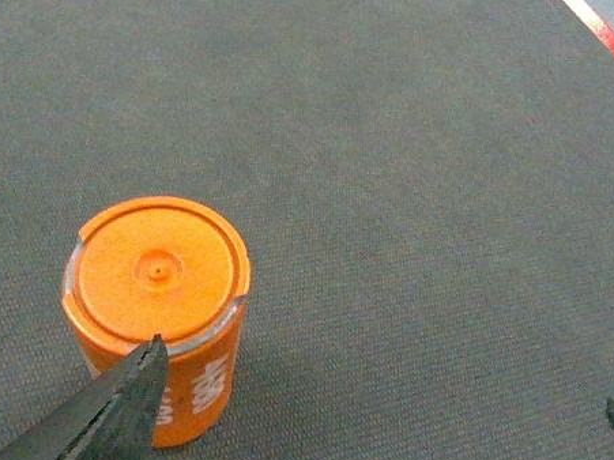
> Give the range difference of the surface at column 289, row 41 relative to the orange cap at pixel column 158, row 315.
A) 103 millimetres B) 201 millimetres
B
> I'm trying to figure out if the surface at column 503, row 411 or the surface at column 139, row 319 is closer to the camera. Which?
A) the surface at column 503, row 411 B) the surface at column 139, row 319
B
> Could you check if the surface at column 11, row 413 is closer to the camera than 69 millimetres?
A) No B) Yes
A
> What is the distance between the camera and the surface at column 455, row 267?
A) 237 millimetres B) 118 millimetres
A
> Roughly how far is the orange cap at pixel column 158, row 315 from the surface at column 109, row 76 in the actual scene?
A) 22 millimetres B) 45 millimetres C) 93 millimetres D) 193 millimetres
D
